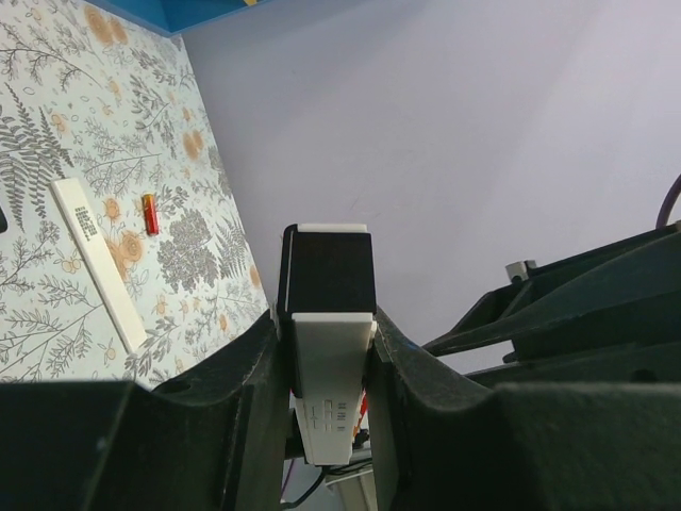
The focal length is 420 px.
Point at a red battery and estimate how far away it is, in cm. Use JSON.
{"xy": [147, 199], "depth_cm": 43.2}
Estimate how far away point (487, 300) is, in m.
0.216
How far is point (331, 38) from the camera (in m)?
0.680
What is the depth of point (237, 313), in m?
0.608
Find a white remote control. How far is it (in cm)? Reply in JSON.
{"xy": [67, 191], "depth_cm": 32.1}
